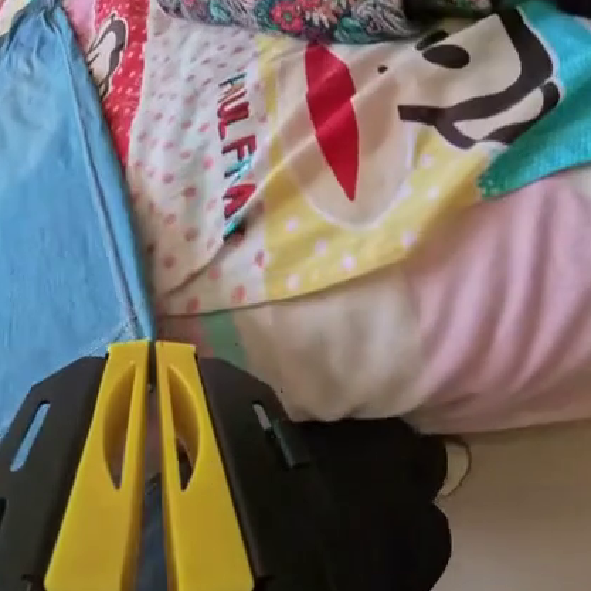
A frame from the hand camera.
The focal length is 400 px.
distance camera the spot at [201, 516]
I need it in centimetres. A rough figure will do. Format: JSON
Answer:
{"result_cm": 6}
The spot at [118, 6] is how far from the camera? I need it in centimetres. A rough figure will do. Format: JSON
Answer:
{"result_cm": 48}
Could you estimate how much farther the spot at [213, 87] is from the camera than the spot at [304, 97]? I need it in centimetres. A rough figure will do. Format: JSON
Answer:
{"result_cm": 5}
please estimate depth for the spot at [204, 321]
I need it in centimetres. A rough figure will do. Format: JSON
Answer:
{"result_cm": 24}
Which is farther away in this picture, the spot at [95, 9] or the spot at [360, 373]? Format: JSON
Answer:
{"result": "spot at [95, 9]"}
